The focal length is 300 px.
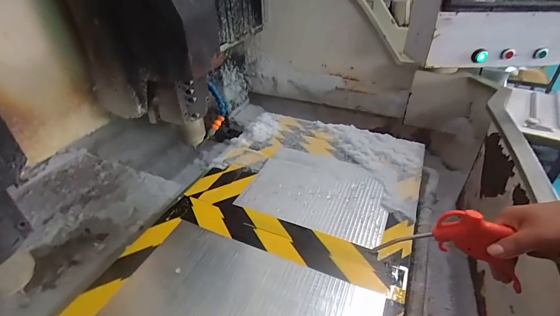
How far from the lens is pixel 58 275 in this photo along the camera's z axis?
0.601 metres

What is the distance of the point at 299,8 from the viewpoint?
1124 mm

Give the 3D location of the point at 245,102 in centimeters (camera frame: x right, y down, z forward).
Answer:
(-13.4, -21.5, 117.2)

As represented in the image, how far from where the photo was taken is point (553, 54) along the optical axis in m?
0.854

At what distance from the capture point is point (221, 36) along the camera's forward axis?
0.910m

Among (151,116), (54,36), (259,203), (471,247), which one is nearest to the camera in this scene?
(471,247)

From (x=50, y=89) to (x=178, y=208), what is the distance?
0.315 metres

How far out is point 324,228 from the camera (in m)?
0.611

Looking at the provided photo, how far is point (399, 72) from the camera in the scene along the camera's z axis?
0.999 meters

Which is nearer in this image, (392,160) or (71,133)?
(71,133)

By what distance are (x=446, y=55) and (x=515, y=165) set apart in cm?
37.7

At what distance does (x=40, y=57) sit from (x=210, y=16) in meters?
0.274

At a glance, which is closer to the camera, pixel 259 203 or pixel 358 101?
pixel 259 203

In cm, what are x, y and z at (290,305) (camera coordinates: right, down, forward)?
(1.6, 23.5, 48.5)

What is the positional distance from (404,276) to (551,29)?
80.3 centimetres

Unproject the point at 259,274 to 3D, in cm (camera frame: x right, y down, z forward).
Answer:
(-3.6, 20.3, 53.3)

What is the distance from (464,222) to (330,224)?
0.863 ft

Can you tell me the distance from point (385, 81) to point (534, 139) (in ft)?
2.085

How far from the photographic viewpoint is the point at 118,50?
19.91 inches

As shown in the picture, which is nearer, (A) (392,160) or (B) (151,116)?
(B) (151,116)

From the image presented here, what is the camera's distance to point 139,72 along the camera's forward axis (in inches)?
20.36

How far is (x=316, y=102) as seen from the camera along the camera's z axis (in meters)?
1.153

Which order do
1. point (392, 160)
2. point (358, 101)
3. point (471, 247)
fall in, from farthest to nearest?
point (358, 101) → point (392, 160) → point (471, 247)
